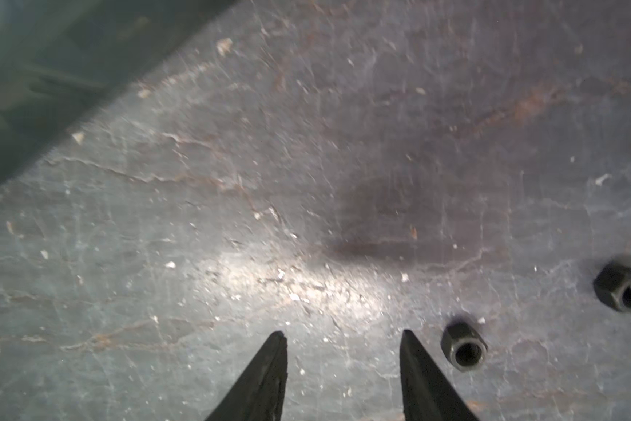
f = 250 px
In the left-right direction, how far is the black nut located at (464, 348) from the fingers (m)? My estimate is 0.071 m to the right.
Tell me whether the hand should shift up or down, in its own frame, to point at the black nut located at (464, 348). Go down.
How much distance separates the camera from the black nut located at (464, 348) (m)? Close to 0.140 m.
